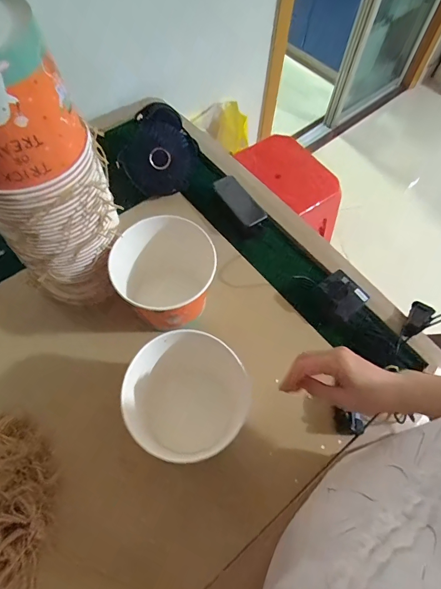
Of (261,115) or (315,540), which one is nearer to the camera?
(315,540)

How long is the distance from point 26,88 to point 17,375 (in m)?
0.44

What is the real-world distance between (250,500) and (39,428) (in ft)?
1.11

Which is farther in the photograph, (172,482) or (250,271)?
(250,271)

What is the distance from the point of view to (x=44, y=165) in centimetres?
40.6

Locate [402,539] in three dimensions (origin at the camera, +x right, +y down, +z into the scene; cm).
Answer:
(11.8, 15.8, 23.8)

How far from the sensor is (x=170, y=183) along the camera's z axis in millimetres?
766

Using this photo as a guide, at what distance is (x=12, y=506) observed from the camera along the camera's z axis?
1.609 feet

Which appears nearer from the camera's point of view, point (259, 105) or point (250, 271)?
point (250, 271)

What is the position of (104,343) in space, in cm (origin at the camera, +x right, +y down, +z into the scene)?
(-20.0, 8.4, 63.3)

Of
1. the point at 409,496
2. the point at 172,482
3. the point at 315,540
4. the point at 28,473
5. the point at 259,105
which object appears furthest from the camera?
the point at 259,105

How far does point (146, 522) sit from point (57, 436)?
0.604 ft

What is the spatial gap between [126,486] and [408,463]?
1.387ft

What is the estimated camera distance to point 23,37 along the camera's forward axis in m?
0.35

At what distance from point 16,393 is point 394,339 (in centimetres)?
63.2

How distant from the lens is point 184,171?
2.465ft

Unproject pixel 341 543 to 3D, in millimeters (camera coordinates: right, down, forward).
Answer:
(92, 189, 280)

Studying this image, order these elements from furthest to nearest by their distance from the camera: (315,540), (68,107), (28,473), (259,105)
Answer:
(259,105)
(28,473)
(68,107)
(315,540)

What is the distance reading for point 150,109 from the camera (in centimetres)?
79.3

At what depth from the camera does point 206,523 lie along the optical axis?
0.55m

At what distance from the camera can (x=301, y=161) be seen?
105.9cm

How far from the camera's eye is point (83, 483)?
543 millimetres

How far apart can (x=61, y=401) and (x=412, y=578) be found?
1.698 ft
